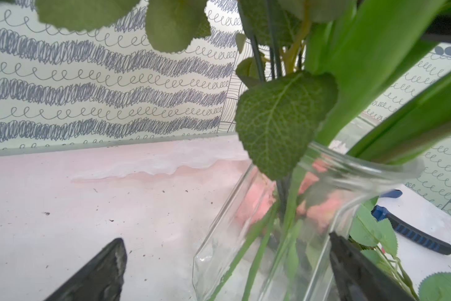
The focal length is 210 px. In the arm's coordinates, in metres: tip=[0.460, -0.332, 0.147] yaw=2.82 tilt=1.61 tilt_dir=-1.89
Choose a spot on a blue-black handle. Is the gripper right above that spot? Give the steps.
Blue-black handle: at (431, 242)
Spot straight below the gripper: (228, 249)
Offset right in the picture ~ 0.338 m
Offset up in the picture ~ 0.152 m
Picture right, in the arm's axes = (cos(yaw), sin(yaw)) = (cos(2.82), sin(2.82)) = (-0.949, 0.316)
Picture up, in the arm's axes = (-sin(yaw), cos(yaw)) = (-0.316, -0.949)
Move = offset right * picture right + offset up * picture up = 0.338 * (-0.949, 0.316) + 0.152 * (-0.316, -0.949) = (-0.369, -0.037) m
New position = tip + move = (0.460, -0.332) + (-0.369, -0.037) = (0.091, -0.369) m
Distance to move = sqrt((-0.369)**2 + (-0.037)**2) = 0.371 m
Lined up (within 0.02 m)? 0.371 >= 0.02, so no
